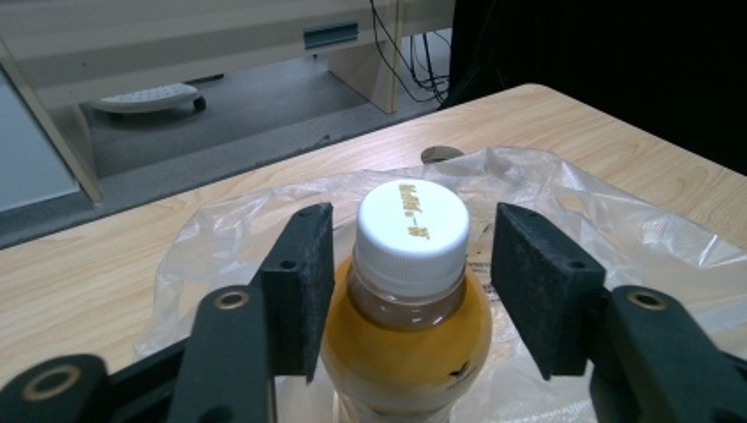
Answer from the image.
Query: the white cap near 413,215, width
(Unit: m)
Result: 0.026 m.
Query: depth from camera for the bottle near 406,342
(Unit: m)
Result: 0.106 m.
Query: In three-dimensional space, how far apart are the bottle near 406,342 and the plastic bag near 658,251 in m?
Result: 0.205 m.
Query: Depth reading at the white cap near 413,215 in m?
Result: 0.098 m.
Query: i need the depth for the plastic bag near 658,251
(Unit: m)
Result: 0.230 m.
